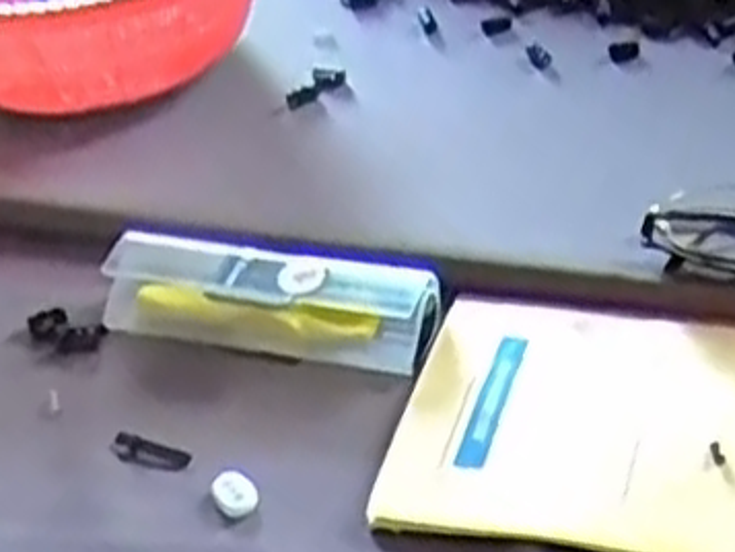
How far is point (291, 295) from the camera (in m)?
0.574
